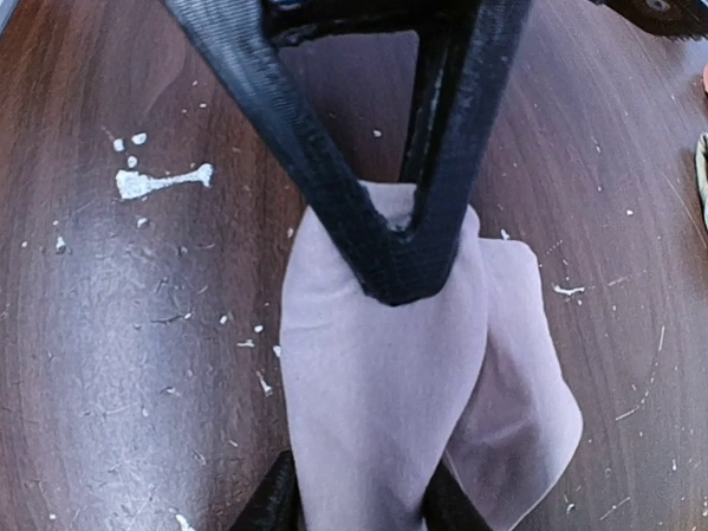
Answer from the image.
Pointing the fingers straight at the cloth at column 448, row 375 calls for a shift of 0.021 m right and 0.027 m up.
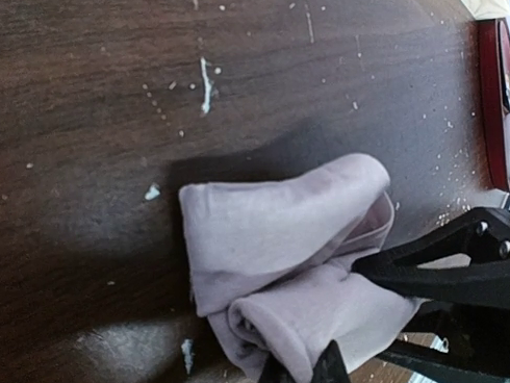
Pointing the fingers straight at the cloth at column 275, row 246 calls for a shift of 0.009 m left and 0.027 m up.
